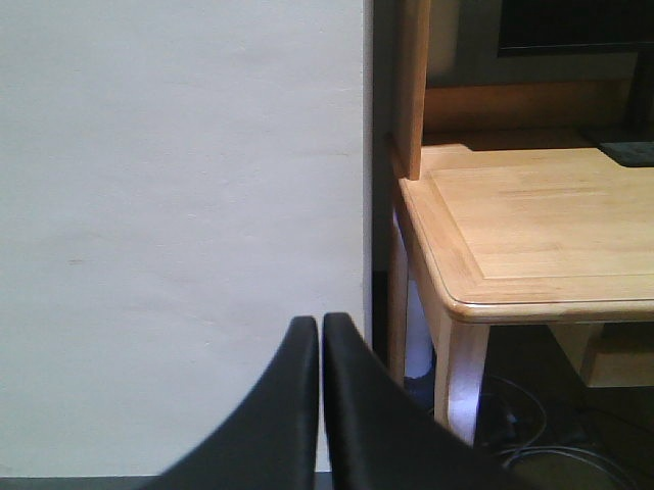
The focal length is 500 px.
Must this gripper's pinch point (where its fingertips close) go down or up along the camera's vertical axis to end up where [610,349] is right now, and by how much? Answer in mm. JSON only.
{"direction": "down", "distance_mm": 93}

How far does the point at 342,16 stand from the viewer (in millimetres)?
629

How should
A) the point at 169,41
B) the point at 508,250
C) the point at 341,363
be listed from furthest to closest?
the point at 169,41 > the point at 508,250 > the point at 341,363

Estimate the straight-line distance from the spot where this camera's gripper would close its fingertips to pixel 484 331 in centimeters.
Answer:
42.0

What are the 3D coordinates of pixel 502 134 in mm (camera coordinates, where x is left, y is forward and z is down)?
(-325, 886, -158)

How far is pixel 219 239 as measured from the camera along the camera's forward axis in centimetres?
77.8

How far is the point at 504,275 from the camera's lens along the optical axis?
0.508 m

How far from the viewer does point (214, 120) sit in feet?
2.274

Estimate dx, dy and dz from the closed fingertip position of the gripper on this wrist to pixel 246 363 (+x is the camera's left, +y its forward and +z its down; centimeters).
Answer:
(12.0, 76.6, 21.4)

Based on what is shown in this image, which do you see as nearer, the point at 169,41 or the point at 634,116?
the point at 169,41

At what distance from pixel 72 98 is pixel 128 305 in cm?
34.0

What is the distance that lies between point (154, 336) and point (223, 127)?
1.286 feet

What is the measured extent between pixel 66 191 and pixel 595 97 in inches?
34.43

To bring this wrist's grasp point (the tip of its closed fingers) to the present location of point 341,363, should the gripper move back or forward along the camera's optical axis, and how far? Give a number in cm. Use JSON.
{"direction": "back", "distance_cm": 2.8}

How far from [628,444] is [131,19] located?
1.345 metres

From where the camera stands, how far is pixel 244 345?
2.851 ft

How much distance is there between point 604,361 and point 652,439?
0.927m

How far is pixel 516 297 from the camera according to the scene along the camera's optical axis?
1.554 feet

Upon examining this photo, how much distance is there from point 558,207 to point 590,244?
8.9 cm

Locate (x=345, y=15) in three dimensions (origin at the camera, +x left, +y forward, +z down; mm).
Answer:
(-38, 629, -258)

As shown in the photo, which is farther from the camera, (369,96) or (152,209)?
(152,209)

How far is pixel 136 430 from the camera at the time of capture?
3.159 feet

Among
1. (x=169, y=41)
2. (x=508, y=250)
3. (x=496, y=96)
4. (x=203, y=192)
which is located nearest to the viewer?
(x=508, y=250)

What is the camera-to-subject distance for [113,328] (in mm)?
857

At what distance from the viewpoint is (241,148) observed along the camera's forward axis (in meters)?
0.711

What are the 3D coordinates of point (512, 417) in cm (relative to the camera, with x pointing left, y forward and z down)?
(-48.7, 126.5, 47.7)

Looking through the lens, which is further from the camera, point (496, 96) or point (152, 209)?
point (496, 96)
